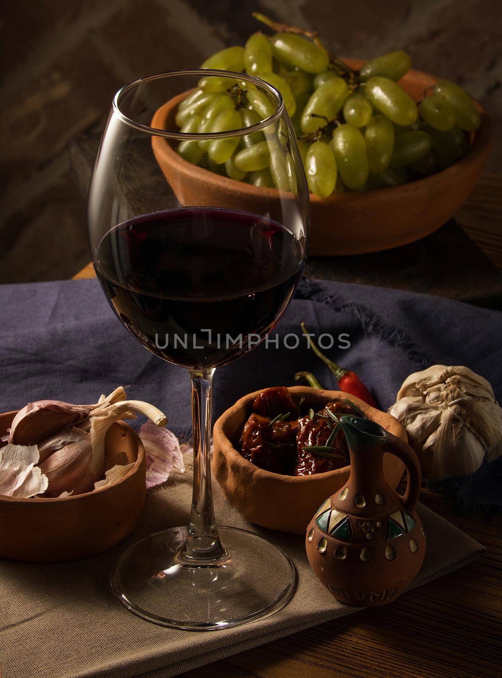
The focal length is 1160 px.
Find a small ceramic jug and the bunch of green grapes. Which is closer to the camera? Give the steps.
Small ceramic jug: pixel (369, 523), depth ~ 44.8 cm
Bunch of green grapes: pixel (324, 117), depth ~ 66.3 cm
Depths: 44.8 < 66.3
Closer to the camera: small ceramic jug
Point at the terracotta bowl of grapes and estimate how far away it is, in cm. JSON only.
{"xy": [343, 208], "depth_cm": 66.2}
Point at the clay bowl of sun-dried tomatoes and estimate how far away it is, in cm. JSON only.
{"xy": [290, 454], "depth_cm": 50.7}
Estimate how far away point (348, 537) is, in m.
0.449
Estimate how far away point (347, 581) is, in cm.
45.0
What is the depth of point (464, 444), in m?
0.524
